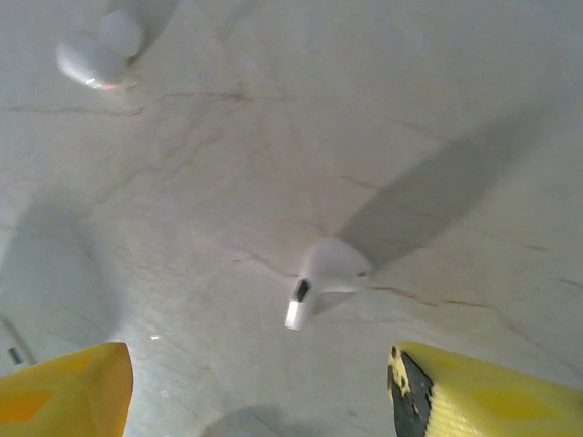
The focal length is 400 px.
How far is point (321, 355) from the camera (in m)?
0.121
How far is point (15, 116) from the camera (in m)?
0.154
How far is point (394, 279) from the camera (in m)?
0.104
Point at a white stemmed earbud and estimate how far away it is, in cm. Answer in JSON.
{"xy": [91, 57], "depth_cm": 11.6}
